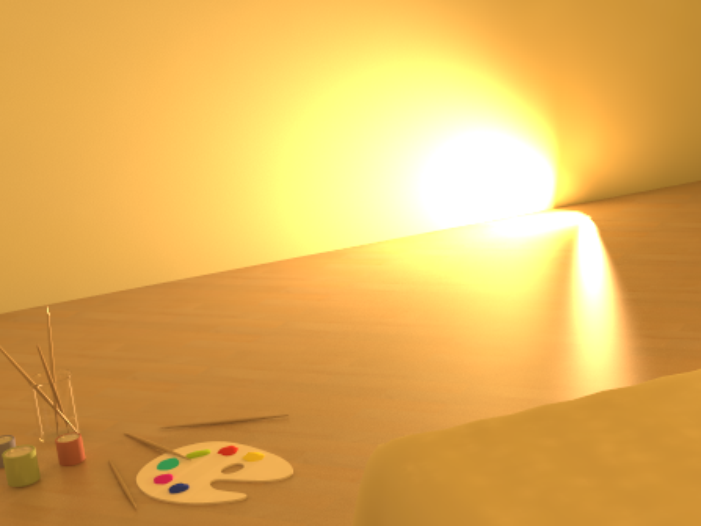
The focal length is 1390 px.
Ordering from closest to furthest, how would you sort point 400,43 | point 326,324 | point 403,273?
point 326,324
point 403,273
point 400,43

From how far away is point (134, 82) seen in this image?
4.67 m

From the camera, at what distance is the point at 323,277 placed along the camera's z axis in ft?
15.2

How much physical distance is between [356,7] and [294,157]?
1.86 feet

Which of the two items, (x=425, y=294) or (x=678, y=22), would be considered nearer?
(x=425, y=294)

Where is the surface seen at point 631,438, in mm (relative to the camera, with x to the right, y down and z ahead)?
(402, 252, 1981)

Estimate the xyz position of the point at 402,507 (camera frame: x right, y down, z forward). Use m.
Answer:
(0.07, 0.34, 1.94)

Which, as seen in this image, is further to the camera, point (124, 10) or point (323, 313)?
point (124, 10)

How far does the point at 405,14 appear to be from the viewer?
4857 mm

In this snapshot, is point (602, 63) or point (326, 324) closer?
point (326, 324)

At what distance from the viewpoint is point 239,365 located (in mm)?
3882

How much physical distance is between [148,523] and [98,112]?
204 centimetres

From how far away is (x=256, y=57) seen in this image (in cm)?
476

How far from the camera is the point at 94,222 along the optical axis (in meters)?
4.74

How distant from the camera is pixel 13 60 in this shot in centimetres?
456

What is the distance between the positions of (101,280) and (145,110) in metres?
0.59

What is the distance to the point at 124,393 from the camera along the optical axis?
378cm

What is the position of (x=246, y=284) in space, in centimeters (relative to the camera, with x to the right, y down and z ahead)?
(-34, 7, 468)

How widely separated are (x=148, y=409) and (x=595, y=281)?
141 cm

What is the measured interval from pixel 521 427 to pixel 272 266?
9.40 feet

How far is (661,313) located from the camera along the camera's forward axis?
383cm

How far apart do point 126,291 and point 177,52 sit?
2.71ft

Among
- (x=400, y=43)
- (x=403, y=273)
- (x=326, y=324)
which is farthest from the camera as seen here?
(x=400, y=43)
